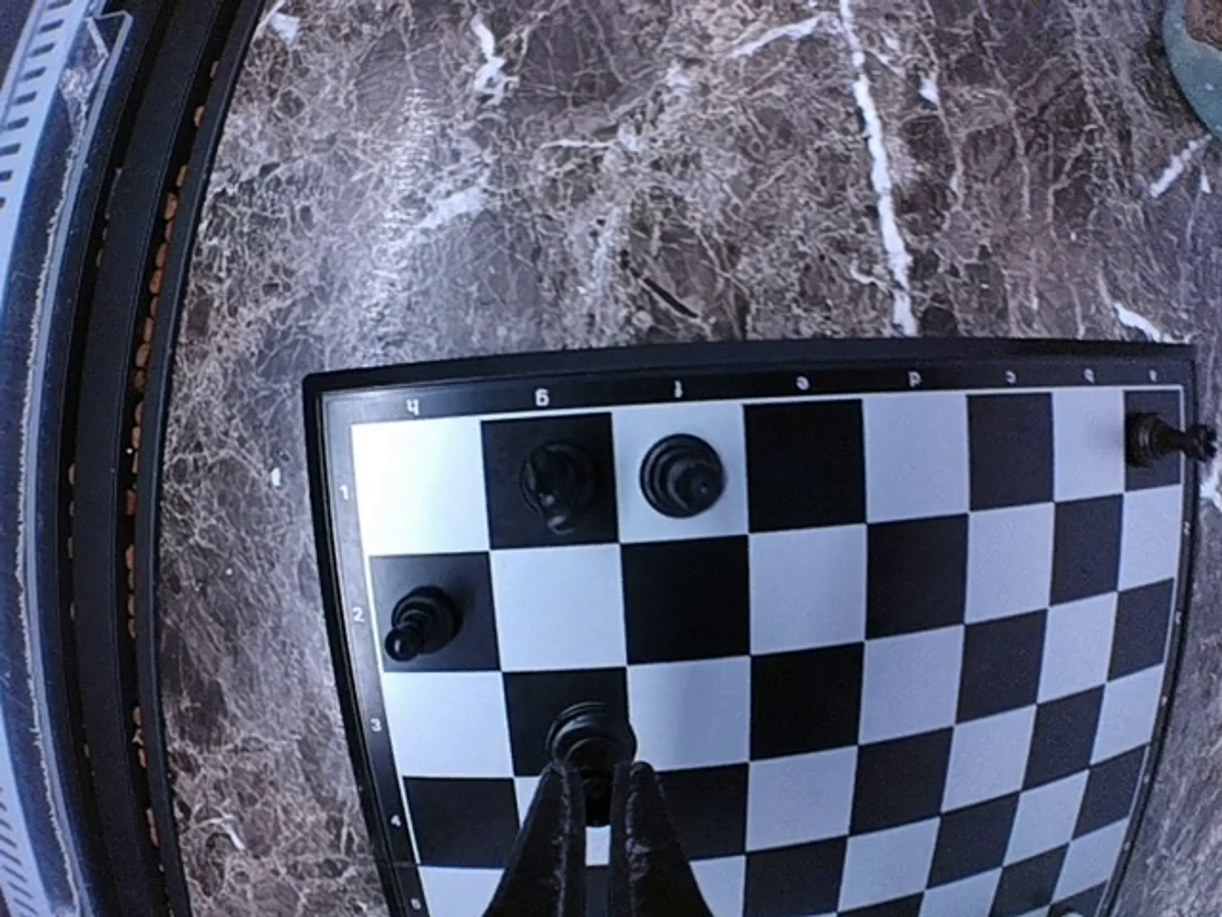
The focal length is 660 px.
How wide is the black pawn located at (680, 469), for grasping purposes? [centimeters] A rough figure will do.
2 cm
